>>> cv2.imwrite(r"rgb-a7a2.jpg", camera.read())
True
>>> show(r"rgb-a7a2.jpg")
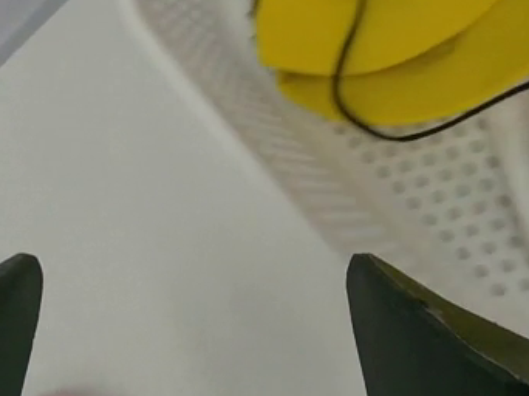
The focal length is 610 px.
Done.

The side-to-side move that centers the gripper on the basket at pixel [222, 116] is 1.1 cm right.
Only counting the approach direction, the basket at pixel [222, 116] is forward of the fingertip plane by 13.3 cm.
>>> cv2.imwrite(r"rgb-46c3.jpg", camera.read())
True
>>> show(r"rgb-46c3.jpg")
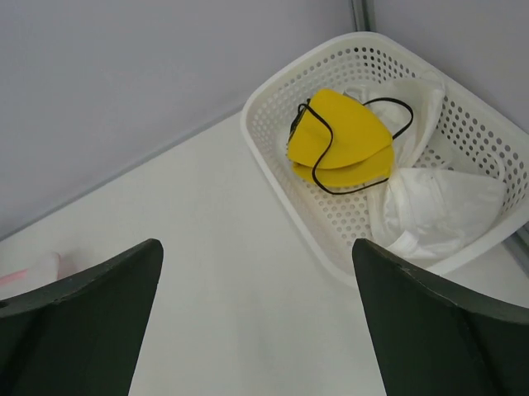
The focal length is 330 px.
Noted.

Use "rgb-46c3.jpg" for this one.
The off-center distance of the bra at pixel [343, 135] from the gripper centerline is 11.4 cm right.
